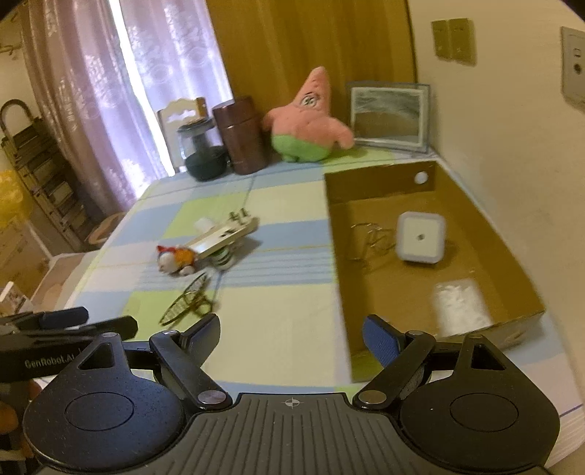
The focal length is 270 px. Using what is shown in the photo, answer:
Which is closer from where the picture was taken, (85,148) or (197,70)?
(197,70)

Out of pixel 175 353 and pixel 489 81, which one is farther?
pixel 489 81

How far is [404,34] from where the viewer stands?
493 mm

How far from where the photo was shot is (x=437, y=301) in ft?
0.927

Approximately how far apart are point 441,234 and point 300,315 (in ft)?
0.698

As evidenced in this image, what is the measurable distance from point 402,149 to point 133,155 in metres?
1.784

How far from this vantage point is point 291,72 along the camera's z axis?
23.72 inches

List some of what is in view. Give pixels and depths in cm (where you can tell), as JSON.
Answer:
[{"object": "cardboard box", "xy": [338, 255]}, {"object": "ornament", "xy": [190, 303], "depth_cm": 38.9}, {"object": "white wad", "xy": [461, 305], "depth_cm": 25.9}]

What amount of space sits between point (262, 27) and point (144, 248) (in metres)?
0.614

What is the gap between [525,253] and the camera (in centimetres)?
29.2

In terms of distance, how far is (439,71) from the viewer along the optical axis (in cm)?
44.1

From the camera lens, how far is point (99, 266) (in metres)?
0.528

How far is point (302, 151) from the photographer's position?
62.4 centimetres

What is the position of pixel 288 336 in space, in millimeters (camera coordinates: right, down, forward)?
(-2, 100, 320)

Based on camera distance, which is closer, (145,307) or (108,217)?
(145,307)

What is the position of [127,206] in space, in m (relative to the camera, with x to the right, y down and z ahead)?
(-1.337, -0.381, 1.931)

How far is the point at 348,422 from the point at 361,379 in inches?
8.86

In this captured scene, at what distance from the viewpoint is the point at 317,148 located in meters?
0.614
